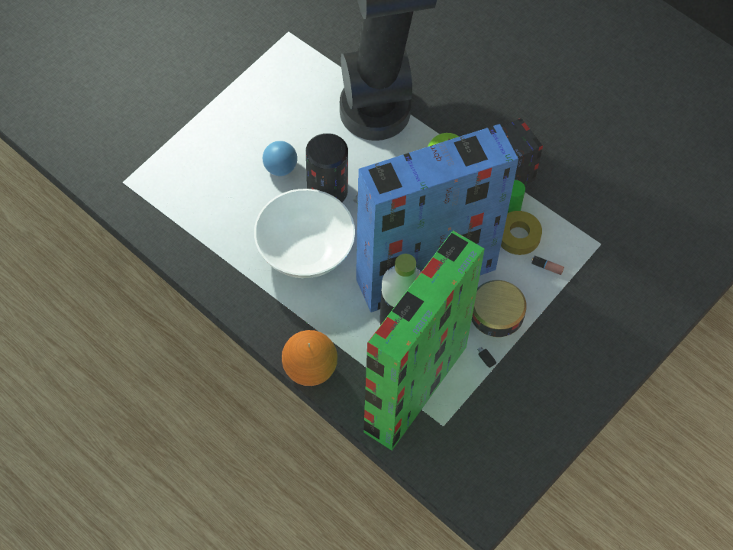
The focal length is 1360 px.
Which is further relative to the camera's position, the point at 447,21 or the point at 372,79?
the point at 447,21

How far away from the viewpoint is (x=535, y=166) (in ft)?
7.188

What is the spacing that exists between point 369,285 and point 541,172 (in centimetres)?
39.1

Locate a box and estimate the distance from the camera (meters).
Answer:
[433,204], 1.893 meters

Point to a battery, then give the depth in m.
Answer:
(547, 265), 2.140 m

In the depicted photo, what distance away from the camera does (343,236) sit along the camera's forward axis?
7.049 feet

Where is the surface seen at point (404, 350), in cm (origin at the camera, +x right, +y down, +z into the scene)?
(4.8, 9.6, 174.4)

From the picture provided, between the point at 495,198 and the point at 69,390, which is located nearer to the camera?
the point at 495,198

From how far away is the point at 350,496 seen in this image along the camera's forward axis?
2.619 meters

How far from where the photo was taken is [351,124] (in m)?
2.245

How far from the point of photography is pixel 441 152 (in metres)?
1.877

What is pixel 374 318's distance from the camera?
6.903 ft

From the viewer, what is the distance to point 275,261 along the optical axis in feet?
6.986

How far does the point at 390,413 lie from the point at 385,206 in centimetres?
28.8

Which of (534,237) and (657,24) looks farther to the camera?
(657,24)

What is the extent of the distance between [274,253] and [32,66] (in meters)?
0.565

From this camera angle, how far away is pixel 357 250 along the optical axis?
2.049 metres

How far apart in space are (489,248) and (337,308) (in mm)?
252

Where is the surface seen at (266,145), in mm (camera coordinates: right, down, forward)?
(-165, -214, 2257)
